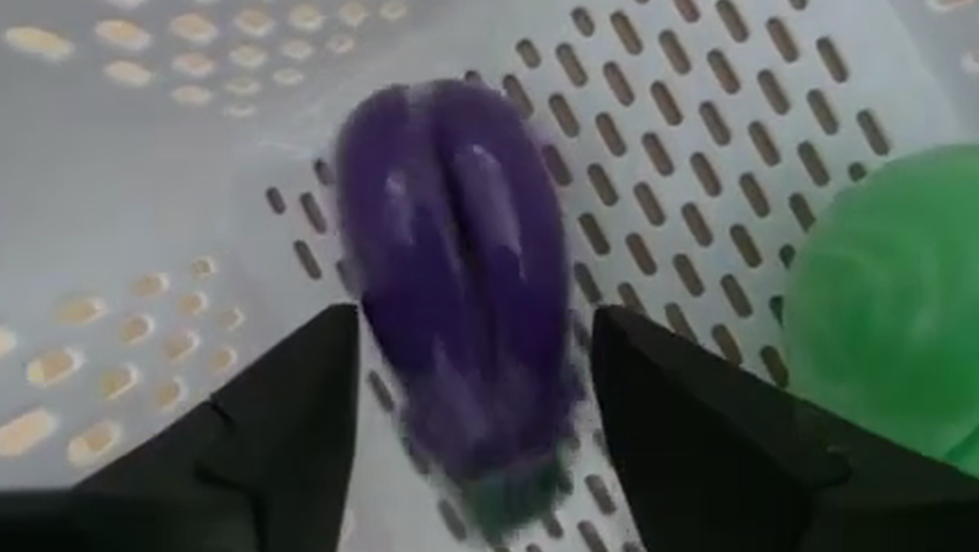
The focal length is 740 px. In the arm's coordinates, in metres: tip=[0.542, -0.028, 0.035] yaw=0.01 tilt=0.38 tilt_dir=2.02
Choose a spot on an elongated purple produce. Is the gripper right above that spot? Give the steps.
Elongated purple produce: at (456, 280)
Where the gripper would land: (484, 345)
Error right in the picture ≈ -0.004 m
Error up in the picture ≈ 0.010 m
Picture right, in the arm's axes = (cos(yaw), sin(yaw)) = (cos(0.01), sin(0.01)) = (1.000, 0.010)
Picture up, in the arm's axes = (-sin(yaw), cos(yaw)) = (-0.010, 1.000)
Move = error right × picture right + error up × picture up = -0.004 × (1.000, 0.010) + 0.010 × (-0.010, 1.000) = (-0.004, 0.010) m
Target = tip + move = (0.542, -0.028) + (-0.004, 0.010) = (0.538, -0.018) m
Length of the move = √((-0.004)² + 0.010²) = 0.011 m
Lined up (within 0.02 m)? 0.011 < 0.02, so yes
